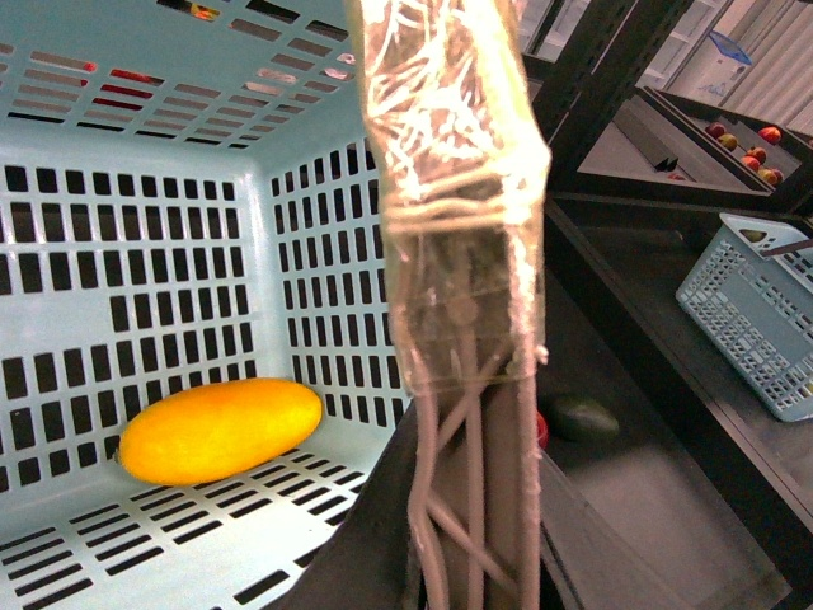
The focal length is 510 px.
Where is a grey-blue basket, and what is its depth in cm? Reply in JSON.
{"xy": [761, 318], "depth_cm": 96.7}
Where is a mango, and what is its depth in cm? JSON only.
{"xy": [217, 430], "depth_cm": 29.0}
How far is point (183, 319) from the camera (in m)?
0.325
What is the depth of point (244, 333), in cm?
34.9
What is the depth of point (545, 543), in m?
0.067
